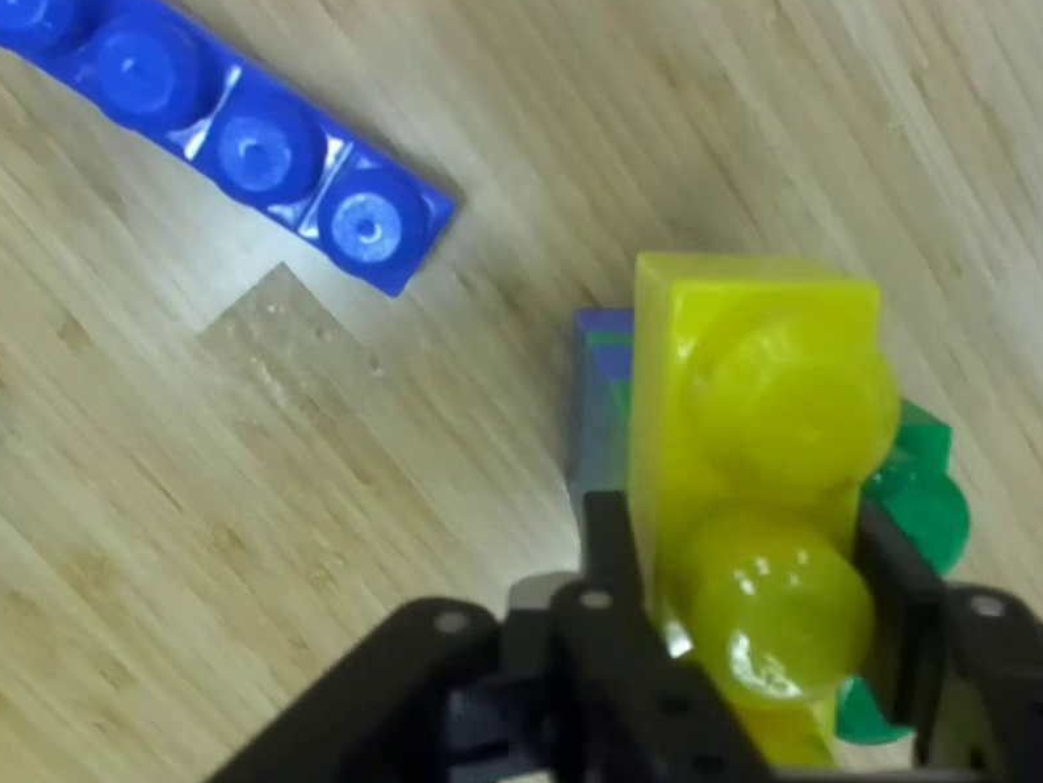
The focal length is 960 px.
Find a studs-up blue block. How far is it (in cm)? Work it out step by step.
Location: (66, 15)
Edge pixels: (166, 150), (232, 49)
Apparent span = sqrt((232 - 166)^2 + (150 - 49)^2) = 121 px
Real span ≈ 3.0 cm
Distance = focal length * real span / apparent span = 960 * 3.0 / 121 = 23.8 cm
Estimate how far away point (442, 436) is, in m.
0.317
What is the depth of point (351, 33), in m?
0.278
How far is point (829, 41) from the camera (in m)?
0.289
